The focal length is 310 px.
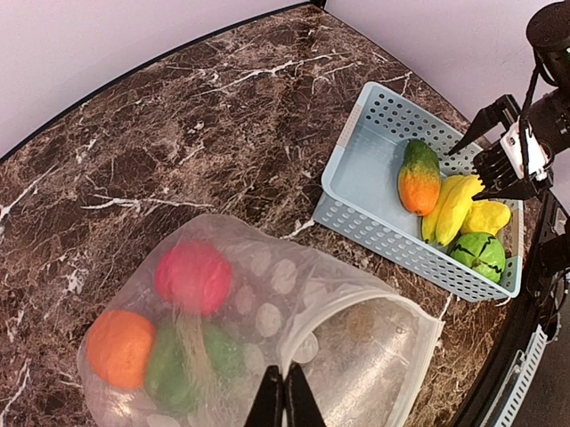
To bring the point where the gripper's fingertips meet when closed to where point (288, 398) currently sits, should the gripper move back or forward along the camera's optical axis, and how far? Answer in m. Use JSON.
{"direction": "back", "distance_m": 0.018}

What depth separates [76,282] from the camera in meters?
0.29

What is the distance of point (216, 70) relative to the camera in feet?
1.51

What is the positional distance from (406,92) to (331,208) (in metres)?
0.36

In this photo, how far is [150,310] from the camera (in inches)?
10.69

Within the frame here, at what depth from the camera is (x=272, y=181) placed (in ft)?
1.28

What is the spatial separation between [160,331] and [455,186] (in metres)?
0.41

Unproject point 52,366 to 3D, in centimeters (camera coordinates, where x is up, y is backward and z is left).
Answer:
(-17.1, -24.9, 25.2)

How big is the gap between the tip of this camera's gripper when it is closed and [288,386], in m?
0.01

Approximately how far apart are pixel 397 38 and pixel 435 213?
475mm

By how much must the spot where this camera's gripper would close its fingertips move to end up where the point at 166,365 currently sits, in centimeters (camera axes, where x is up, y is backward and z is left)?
(-7.8, -14.3, 10.0)

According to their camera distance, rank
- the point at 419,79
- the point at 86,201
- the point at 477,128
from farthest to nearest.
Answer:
the point at 419,79, the point at 86,201, the point at 477,128

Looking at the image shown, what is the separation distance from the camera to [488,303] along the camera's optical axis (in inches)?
14.70

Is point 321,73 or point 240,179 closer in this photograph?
point 240,179

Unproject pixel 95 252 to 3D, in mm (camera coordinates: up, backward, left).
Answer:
(-44, -313, 212)

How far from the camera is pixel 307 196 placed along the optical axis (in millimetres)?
391

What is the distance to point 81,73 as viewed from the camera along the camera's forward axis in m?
0.38

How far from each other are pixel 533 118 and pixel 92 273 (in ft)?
1.60

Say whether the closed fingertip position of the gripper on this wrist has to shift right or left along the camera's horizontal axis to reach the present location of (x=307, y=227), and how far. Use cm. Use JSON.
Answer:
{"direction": "right", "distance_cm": 3.5}

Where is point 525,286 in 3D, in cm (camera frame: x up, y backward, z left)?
(-12.4, -39.7, -42.7)

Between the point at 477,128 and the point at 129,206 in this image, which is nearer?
the point at 477,128

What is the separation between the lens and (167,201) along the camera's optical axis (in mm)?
355

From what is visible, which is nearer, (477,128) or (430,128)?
(477,128)

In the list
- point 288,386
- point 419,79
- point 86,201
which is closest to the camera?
point 288,386

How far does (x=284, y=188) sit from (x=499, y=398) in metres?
0.45

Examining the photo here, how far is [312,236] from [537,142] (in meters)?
0.27

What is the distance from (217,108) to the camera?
0.42 m
